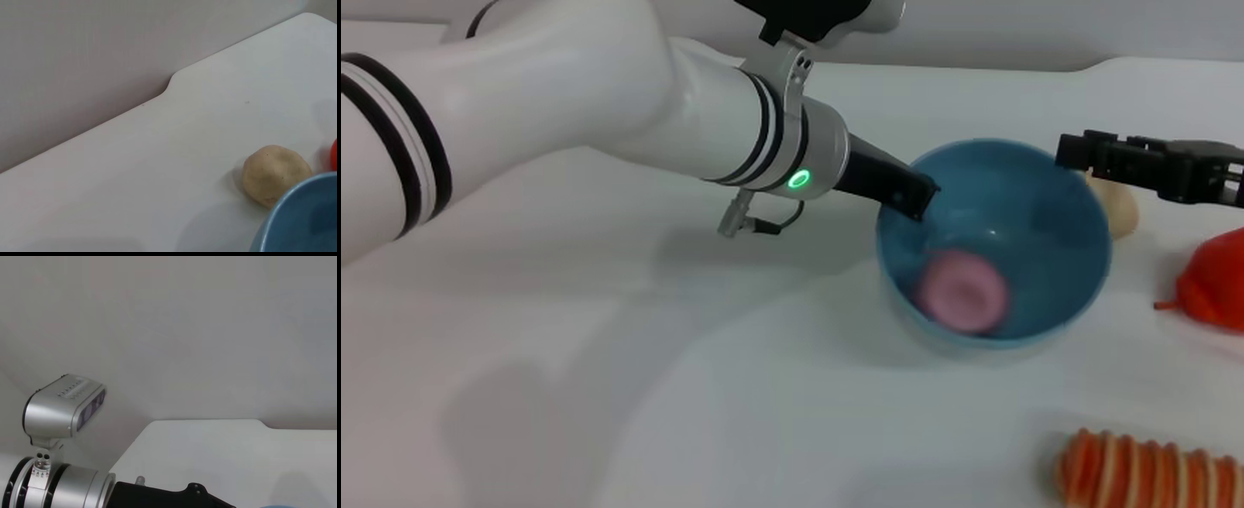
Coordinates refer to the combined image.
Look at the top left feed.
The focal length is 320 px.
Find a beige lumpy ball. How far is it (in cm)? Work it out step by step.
Position in the image: (276, 174)
Opposite edges: (246, 193), (296, 153)
Apparent size = sqrt((296 - 246)**2 + (193 - 153)**2) = 64 px
Actual size ~ 6.1 cm
Depth = focal length * actual size / apparent size = 320 * 6.1 / 64 = 30.5 cm
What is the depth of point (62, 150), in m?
0.336
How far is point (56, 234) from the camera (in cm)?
27.4
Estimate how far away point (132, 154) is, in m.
0.342
